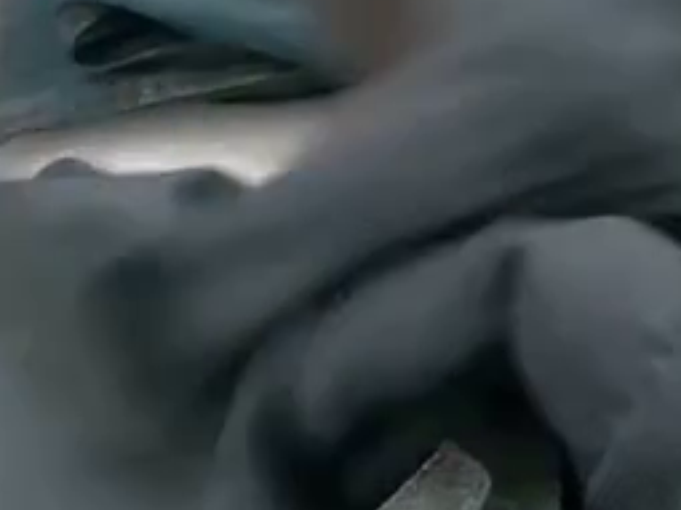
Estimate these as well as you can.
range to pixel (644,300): 0.072 meters
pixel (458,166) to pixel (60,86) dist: 0.361 meters
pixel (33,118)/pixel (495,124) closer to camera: Pixel (495,124)
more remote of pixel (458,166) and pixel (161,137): Pixel (161,137)
